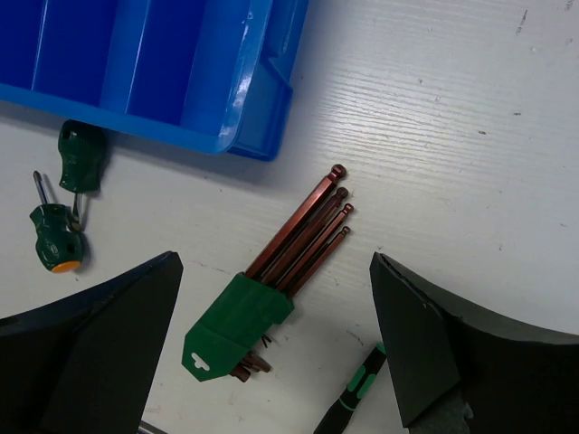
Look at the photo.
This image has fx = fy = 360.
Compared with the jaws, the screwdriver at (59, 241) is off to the left.
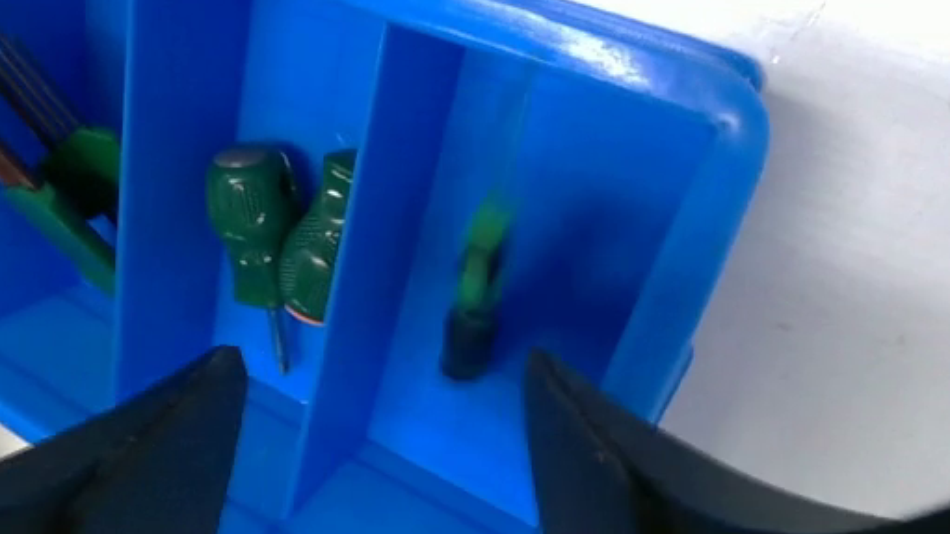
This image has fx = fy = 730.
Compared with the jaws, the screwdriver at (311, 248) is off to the left.
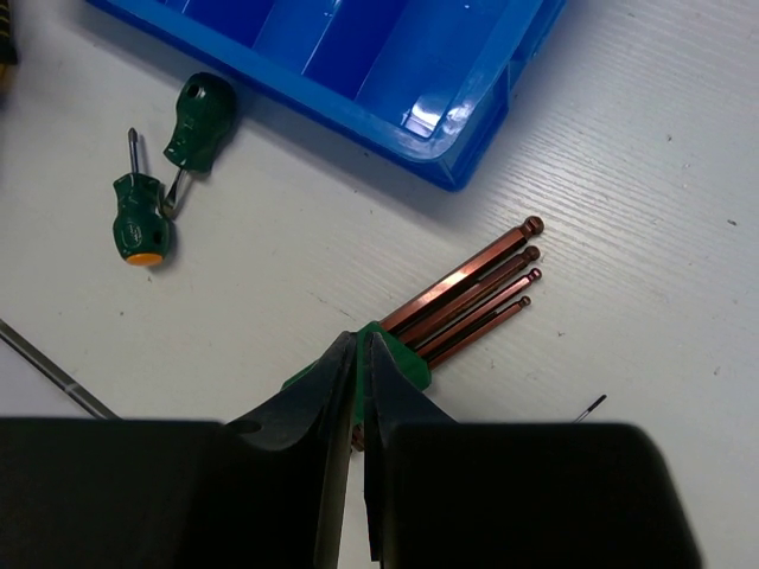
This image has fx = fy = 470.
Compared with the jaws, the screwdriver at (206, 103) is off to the left.
